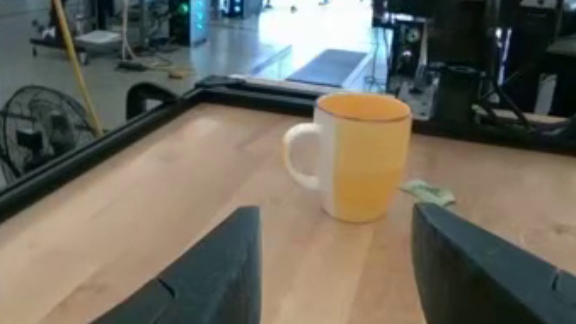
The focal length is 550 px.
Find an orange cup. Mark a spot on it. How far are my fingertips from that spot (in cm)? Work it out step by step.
Where the fingertips would meet: pixel (334, 222), depth ≈ 11.0 cm
Orange cup: pixel (355, 154), depth ≈ 47.0 cm
Ahead = object depth - fingertip depth = 47.0 - 11.0 = 36.0 cm
Right of the fingertips ≈ 5.1 cm
Down from the fingertips ≈ 0.5 cm
Total distance = √(ahead² + right² + down²) = √(36.0² + 5.1² + 0.5²) = 36.4 cm
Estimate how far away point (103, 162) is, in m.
0.598
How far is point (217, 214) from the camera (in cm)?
50.4
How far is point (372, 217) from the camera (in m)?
0.506
